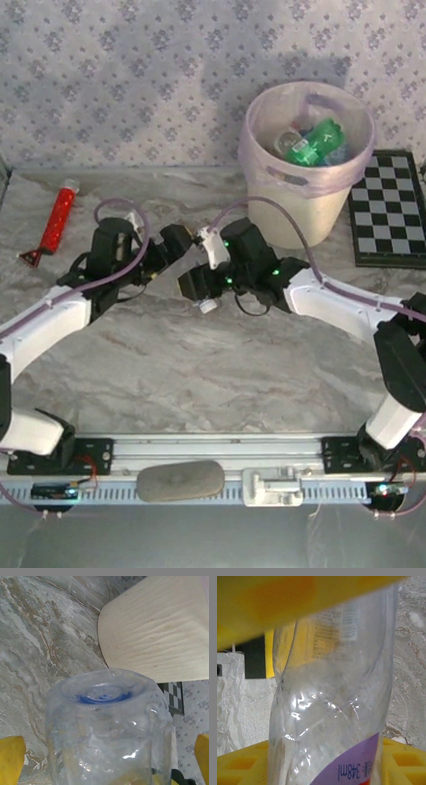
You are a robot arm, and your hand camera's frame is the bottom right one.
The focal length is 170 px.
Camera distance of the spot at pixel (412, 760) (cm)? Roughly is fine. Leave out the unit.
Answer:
7
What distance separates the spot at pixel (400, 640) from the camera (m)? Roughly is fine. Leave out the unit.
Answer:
0.25
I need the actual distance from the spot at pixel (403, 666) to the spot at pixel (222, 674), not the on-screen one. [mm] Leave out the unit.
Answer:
416
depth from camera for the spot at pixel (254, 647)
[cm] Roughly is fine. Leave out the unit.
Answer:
13
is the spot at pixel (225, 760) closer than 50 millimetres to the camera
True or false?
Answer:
False.
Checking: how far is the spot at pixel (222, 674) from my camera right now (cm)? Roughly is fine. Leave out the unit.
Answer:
43
